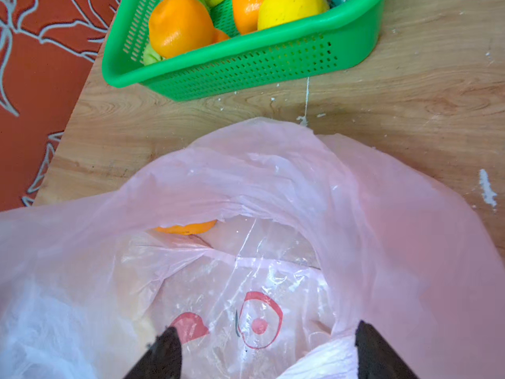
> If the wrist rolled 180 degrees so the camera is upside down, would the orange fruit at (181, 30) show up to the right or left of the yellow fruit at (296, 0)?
right
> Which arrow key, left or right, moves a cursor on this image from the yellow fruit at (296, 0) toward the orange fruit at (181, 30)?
left
